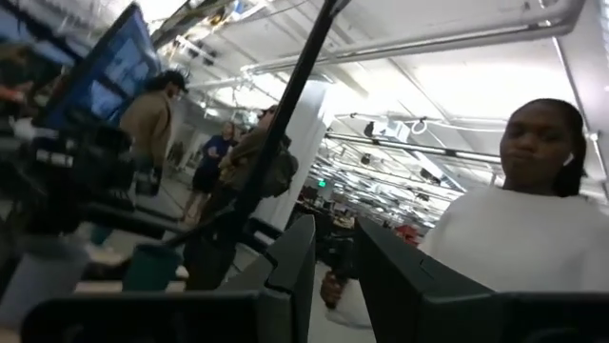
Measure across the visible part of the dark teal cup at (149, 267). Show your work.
Real size ≈ 7.3 cm
Opposite edges: (129, 267), (177, 267)
Apparent size = 177 − 129 = 48 px
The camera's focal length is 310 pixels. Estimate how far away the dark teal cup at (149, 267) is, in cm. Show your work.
Distance from the camera = focal length × real size / apparent size = 310 × 7.3 / 48 = 47.1 cm
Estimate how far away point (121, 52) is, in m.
0.951
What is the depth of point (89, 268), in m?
0.615
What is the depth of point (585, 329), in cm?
3.6
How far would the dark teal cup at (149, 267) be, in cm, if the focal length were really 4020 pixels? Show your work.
Distance from the camera = focal length × real size / apparent size = 4020 × 7.3 / 48 = 611.4 cm
